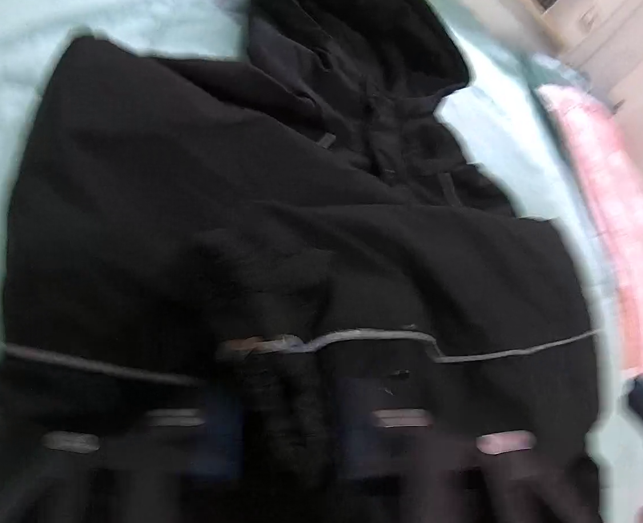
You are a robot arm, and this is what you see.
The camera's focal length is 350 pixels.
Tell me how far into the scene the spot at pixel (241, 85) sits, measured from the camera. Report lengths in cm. The range from the camera to the spot at pixel (241, 85) is 19.8 cm.
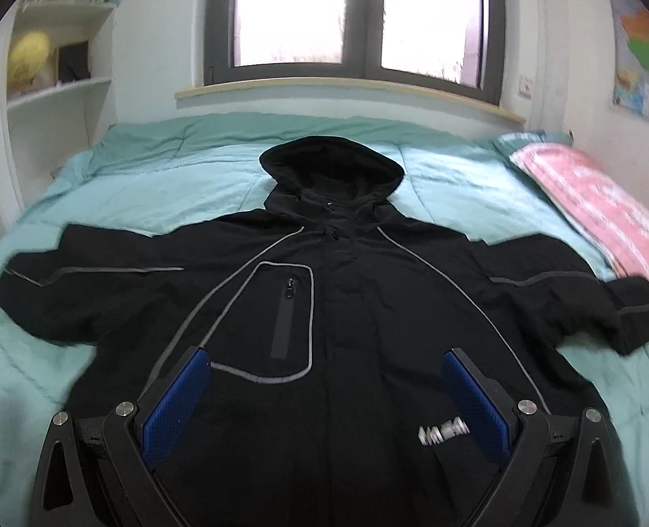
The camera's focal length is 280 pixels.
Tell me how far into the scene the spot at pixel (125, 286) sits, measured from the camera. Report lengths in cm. The range from the camera to the spot at pixel (125, 286) is 28.1 cm.
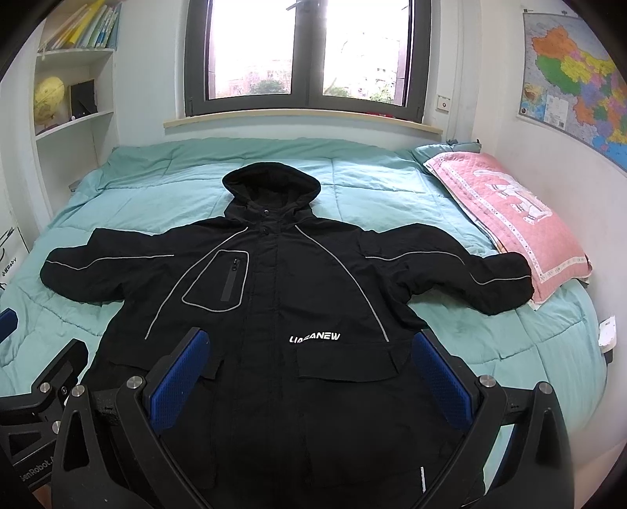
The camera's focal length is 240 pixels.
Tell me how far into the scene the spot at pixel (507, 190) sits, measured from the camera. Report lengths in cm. The range from the camera to the spot at pixel (507, 190) is 62.4 cm.
